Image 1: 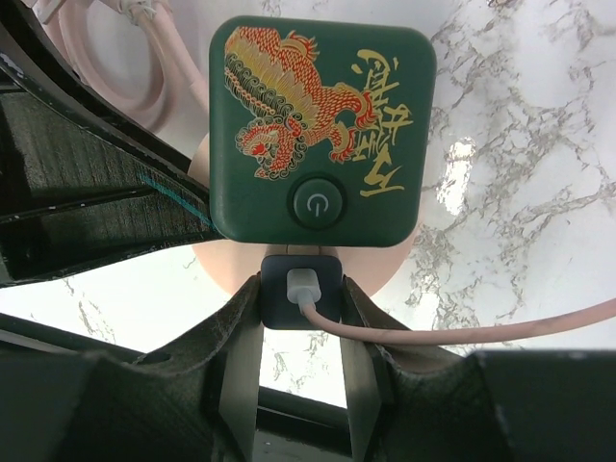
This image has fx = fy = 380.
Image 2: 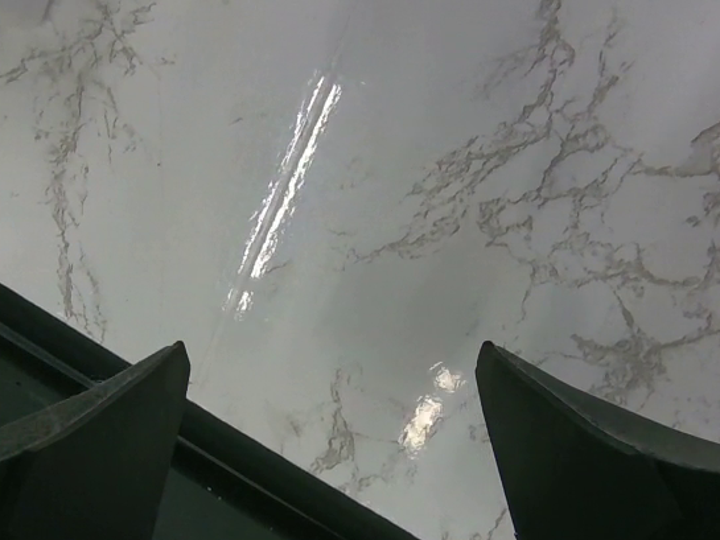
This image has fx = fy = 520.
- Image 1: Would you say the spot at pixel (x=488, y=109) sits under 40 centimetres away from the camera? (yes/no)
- yes
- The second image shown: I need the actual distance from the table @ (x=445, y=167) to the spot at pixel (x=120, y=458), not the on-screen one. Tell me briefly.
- roughly 14.4 centimetres
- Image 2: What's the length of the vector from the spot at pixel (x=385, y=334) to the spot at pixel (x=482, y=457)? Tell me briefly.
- Close to 6.5 centimetres.
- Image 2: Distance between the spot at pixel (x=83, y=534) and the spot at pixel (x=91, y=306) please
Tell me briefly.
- It comes to 17.5 centimetres.
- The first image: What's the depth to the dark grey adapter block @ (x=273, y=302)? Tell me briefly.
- That's 13.0 centimetres.
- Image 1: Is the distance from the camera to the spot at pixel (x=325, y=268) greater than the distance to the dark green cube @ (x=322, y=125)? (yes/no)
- yes
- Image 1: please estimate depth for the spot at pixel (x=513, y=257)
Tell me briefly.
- It's roughly 18.3 centimetres from the lens.
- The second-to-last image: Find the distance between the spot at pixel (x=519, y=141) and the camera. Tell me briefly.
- That's 16.7 centimetres.
